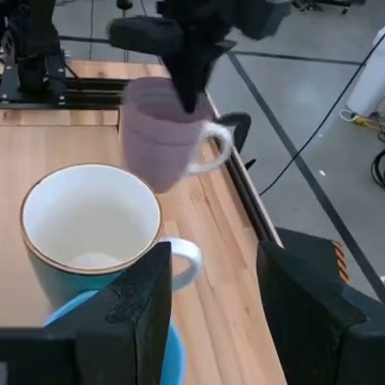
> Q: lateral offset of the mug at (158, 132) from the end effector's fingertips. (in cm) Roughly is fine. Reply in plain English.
Compared with the fingertips, the mug at (158, 132) sits off to the side by 4 centimeters left.
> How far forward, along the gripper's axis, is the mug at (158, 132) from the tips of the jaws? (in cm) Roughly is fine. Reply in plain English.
Counting only the direction the gripper points, the mug at (158, 132) is ahead of the jaw tips by 23 centimeters.
